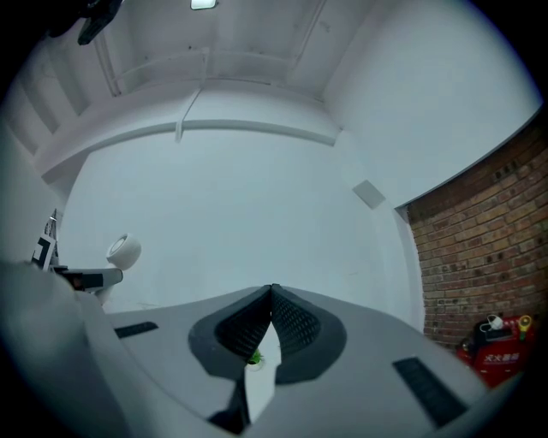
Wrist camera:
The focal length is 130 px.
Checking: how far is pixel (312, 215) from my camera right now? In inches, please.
27 inches.
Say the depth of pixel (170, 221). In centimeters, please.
48 centimeters.
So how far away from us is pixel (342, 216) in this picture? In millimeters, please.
744 millimeters.
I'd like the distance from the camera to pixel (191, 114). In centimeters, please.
67 centimeters.
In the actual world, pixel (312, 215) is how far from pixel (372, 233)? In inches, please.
20 inches.
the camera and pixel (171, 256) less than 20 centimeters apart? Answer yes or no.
No.
